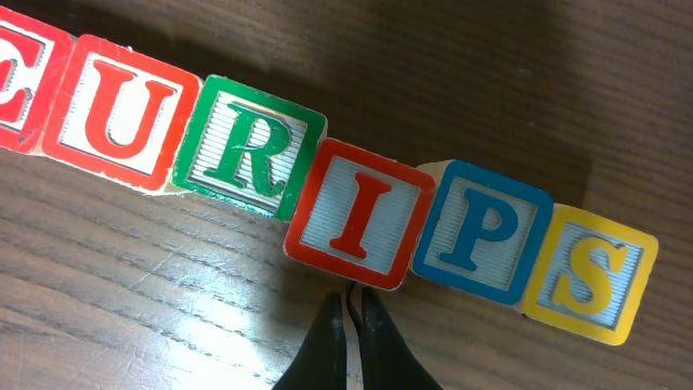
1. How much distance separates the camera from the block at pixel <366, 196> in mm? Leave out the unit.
84
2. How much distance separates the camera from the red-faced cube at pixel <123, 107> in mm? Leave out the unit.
80
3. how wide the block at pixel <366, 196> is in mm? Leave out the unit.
30
